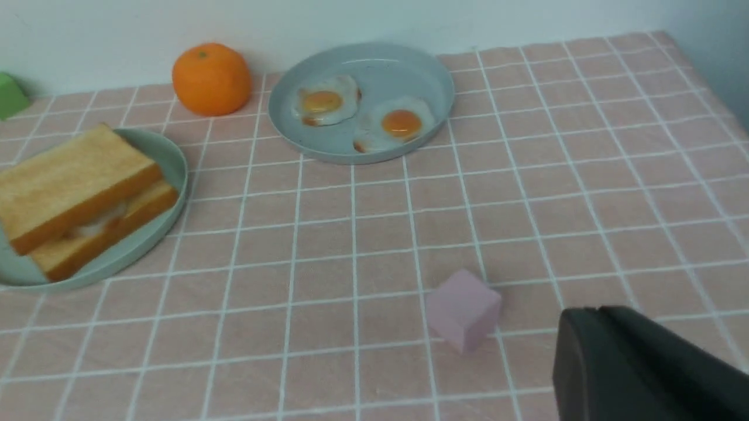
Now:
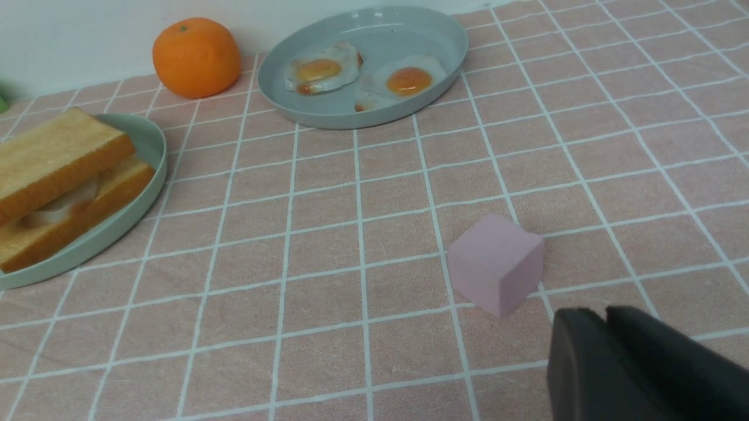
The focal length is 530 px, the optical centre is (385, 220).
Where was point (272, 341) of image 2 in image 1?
[280, 359]
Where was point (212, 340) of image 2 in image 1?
[230, 354]
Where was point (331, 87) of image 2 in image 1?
[333, 121]
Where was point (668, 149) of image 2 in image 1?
[610, 214]
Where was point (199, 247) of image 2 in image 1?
[217, 267]
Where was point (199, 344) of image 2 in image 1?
[219, 356]
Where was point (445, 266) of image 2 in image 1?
[422, 303]
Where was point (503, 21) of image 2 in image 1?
[487, 67]
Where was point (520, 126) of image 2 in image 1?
[493, 178]
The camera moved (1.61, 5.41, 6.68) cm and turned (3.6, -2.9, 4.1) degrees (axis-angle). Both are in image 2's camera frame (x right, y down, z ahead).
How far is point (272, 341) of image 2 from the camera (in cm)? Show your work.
Same point in image 1: (280, 359)
Lens distortion: small
Without the rotation = (280, 359) rotated by (-3.6, 2.9, -4.1) degrees = (317, 400)
Parallax in y = 400 - 341 = 59 px
Pixels from centre = 400 - 220 = 180 px
Depth = (focal length × move down - pixels from centre × move ahead) / parallax = (530 × 5.41 - 180 × 6.68) / 59 = (2867.3 - 1202.4) / 59 = 1664.9 / 59 = 28.2 cm
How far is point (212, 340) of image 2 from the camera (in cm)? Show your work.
Same point in image 1: (230, 354)
Lens distortion: small
Without the rotation = (230, 354) rotated by (-3.6, 2.9, -4.1) degrees = (267, 398)
Parallax in y = 398 - 340 = 58 px
Pixels from centre = 398 - 220 = 178 px
Depth = (focal length × move down - pixels from centre × move ahead) / parallax = (530 × 5.41 - 178 × 6.68) / 58 = (2867.3 - 1189.04) / 58 = 1678.26 / 58 = 28.9 cm
